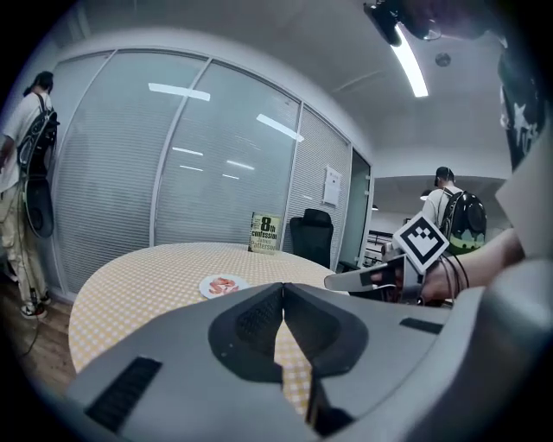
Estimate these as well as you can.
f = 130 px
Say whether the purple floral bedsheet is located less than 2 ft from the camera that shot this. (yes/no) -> I don't see any purple floral bedsheet in this image.
